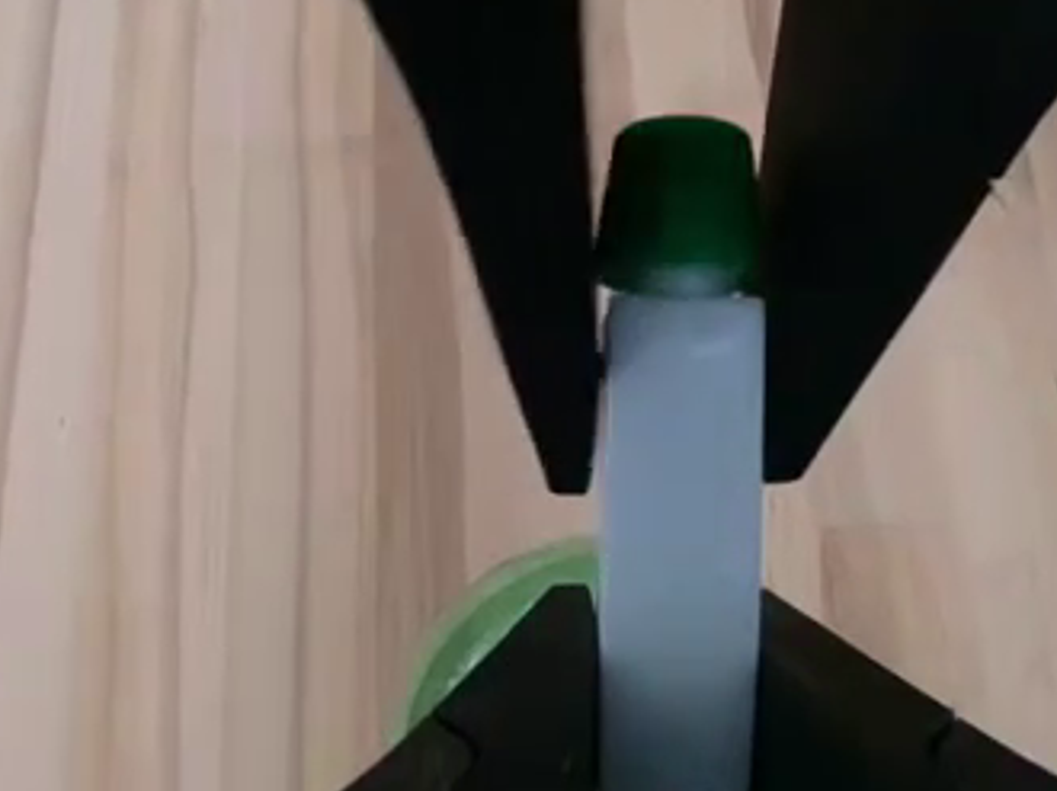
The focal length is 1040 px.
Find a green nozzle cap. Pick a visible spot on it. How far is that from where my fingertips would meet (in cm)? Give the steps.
Where the fingertips would meet: at (665, 645), depth ≈ 11.0 cm
Green nozzle cap: at (677, 228), depth ≈ 8.7 cm
Forward = object depth − fingertip depth = 8.7 − 11.0 = -2.3 cm
Right of the fingertips ≈ -0.1 cm
Down from the fingertips ≈ -3.9 cm
Total distance = √(forward² + right² + down²) = √((-2.3)² + (-0.1)² + (-3.9)²) = 4.5 cm
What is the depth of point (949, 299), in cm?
35.1
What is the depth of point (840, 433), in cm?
33.7
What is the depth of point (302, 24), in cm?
37.6
